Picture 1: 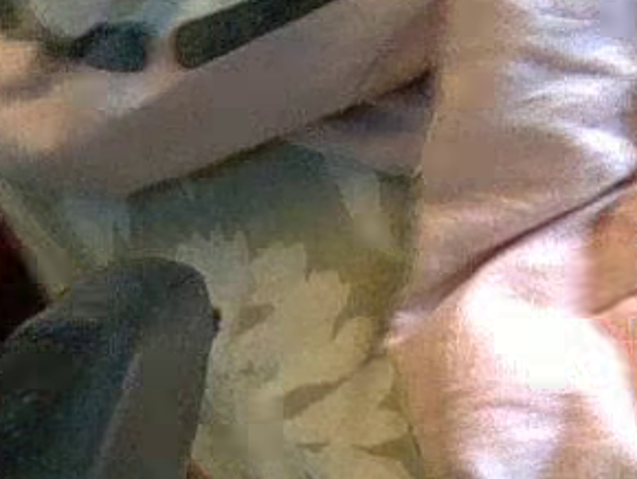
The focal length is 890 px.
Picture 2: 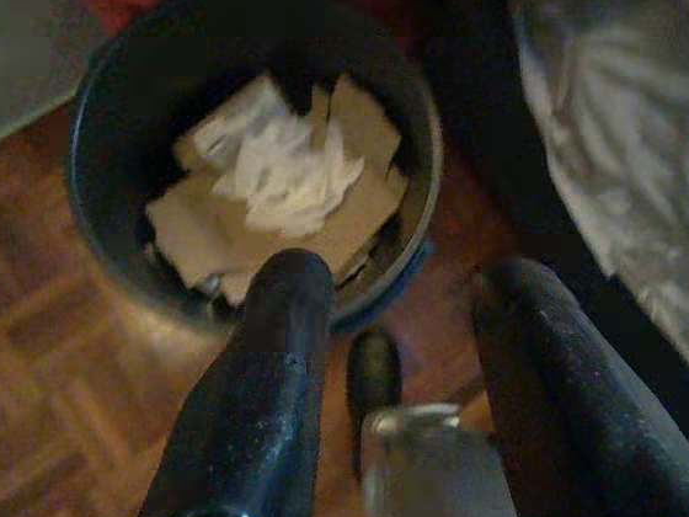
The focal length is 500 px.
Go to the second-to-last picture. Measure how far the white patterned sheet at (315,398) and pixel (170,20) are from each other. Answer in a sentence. As the crow flies, the white patterned sheet at (315,398) to pixel (170,20) is 9.2 cm.
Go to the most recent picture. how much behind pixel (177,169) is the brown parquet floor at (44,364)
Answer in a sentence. Measured from the camera, the brown parquet floor at (44,364) sits behind pixel (177,169) by 12.8 cm.
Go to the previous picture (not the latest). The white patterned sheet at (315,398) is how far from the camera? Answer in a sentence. From the look of it, the white patterned sheet at (315,398) is 21.3 cm from the camera.
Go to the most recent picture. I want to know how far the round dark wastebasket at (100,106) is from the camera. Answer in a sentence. The distance from the camera to the round dark wastebasket at (100,106) comes out to 40.5 cm.
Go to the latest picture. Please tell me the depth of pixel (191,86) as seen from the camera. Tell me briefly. The depth of pixel (191,86) is 47.9 cm.
